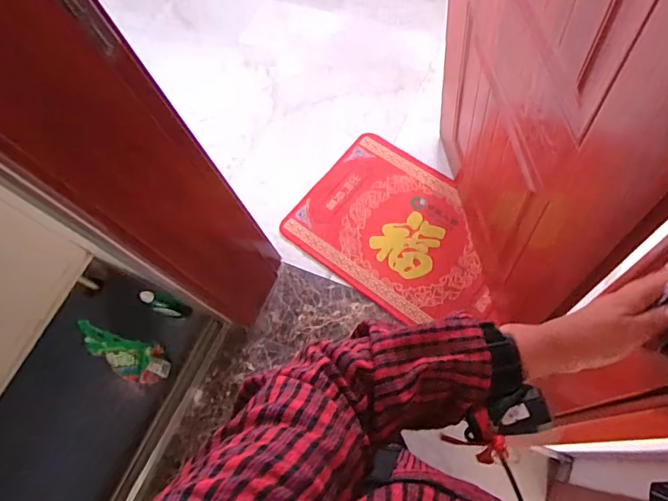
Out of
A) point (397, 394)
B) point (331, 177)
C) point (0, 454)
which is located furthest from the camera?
point (331, 177)

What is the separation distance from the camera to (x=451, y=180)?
1549mm

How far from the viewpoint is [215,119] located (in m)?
1.660

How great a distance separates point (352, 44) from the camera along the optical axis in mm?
1895

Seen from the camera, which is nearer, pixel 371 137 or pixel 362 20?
pixel 371 137

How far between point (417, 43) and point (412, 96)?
0.303 metres

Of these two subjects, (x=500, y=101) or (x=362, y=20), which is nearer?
(x=500, y=101)

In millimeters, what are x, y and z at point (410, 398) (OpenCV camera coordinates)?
(64, 123, 390)

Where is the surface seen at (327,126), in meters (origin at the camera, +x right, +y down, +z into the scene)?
(-0.018, -0.444, 1.715)

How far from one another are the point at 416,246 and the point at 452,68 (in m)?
0.541

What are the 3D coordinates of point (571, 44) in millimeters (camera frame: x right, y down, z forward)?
(321, -278, 617)

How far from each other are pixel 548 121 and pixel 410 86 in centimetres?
112.5

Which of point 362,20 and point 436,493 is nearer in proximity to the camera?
point 436,493

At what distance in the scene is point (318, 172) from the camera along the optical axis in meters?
1.667

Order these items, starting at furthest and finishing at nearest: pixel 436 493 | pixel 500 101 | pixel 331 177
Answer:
1. pixel 331 177
2. pixel 500 101
3. pixel 436 493

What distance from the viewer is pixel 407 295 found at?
144.4 cm

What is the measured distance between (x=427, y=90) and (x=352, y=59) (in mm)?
394

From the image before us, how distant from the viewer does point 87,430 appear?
141.5cm

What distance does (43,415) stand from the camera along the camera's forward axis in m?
1.358

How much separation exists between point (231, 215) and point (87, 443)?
0.793 meters

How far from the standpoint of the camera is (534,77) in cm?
75.9

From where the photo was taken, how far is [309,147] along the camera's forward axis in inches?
67.46

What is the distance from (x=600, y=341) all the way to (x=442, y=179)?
3.928 feet
